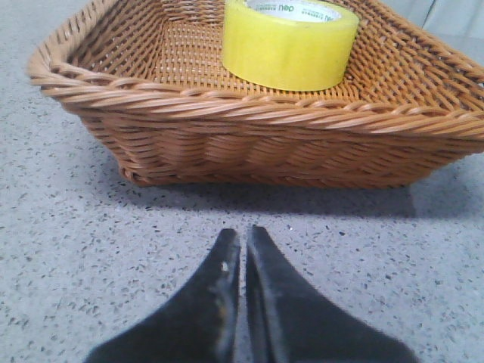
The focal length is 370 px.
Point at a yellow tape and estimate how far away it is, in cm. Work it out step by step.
Pixel: (291, 44)
Endpoints: (222, 45), (352, 45)
Size in the image = 352 - 222 = 130 px
True size ≈ 10.4 cm
Distance from the camera = focal length * true size / size in the image = 370 * 10.4 / 130 = 29.6 cm
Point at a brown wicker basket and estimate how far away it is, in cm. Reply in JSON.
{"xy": [249, 136], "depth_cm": 16.2}
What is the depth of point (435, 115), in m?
0.162
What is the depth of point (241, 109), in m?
0.149
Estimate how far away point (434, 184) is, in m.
0.232
